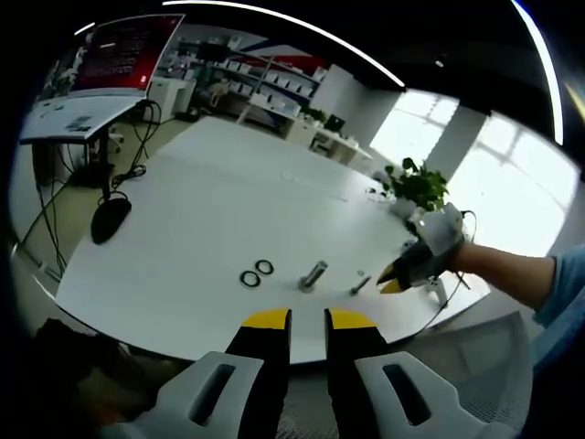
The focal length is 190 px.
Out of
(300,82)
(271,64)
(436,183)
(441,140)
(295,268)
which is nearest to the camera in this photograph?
(295,268)

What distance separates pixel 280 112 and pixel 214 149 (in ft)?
8.163

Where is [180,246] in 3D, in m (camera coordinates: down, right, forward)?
(0.041, -0.218, 0.290)

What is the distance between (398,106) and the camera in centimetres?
356.6

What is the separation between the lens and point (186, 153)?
1.745 feet

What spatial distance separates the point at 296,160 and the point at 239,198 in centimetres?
53.8

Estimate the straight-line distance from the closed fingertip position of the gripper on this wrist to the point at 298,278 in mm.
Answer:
250

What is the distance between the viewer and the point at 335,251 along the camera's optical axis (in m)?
0.491

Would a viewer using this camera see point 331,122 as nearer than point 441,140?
No

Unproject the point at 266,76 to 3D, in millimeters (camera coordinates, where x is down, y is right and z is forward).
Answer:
(-3785, -976, 3882)

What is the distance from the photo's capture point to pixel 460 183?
212.5cm

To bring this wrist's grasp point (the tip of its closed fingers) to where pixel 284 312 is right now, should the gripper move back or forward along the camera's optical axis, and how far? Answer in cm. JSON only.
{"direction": "back", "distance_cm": 2.5}

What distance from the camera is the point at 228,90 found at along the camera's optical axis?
12.620 ft

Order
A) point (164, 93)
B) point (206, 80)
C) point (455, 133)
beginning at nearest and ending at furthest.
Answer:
point (164, 93)
point (455, 133)
point (206, 80)

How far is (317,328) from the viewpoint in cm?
29.5

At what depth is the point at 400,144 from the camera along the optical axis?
133.06 inches

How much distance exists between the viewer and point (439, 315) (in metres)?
0.468

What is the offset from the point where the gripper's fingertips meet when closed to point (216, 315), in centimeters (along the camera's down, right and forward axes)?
(8.3, -12.5, 11.3)

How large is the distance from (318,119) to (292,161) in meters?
2.704

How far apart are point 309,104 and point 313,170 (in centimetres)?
472.9

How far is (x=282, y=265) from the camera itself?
1.230 ft

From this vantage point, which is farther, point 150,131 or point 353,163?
point 353,163

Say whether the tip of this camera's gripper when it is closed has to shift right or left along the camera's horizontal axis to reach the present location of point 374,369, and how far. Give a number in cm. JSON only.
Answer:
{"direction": "right", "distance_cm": 2.8}

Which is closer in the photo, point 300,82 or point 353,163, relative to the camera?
point 353,163

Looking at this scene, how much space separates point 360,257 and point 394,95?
5117 millimetres

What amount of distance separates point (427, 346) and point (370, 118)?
17.446 ft

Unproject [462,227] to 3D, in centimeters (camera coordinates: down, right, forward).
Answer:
(0.6, 23.9, 22.1)
